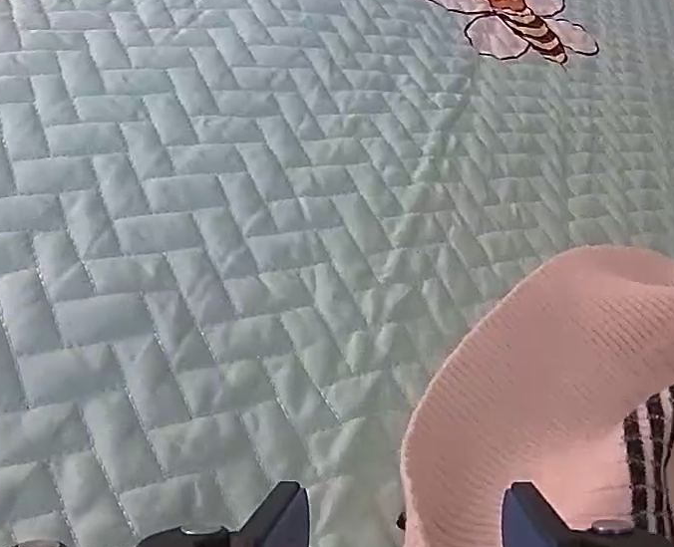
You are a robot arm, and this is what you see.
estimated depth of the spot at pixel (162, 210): 256 mm
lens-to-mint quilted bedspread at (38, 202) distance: 235 mm
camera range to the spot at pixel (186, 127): 285 mm
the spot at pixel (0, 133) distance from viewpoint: 247 mm
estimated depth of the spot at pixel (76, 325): 214 mm
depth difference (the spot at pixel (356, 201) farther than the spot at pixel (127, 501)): 112 mm
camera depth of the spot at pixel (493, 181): 348 mm
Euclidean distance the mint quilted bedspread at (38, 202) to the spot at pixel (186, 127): 73 mm
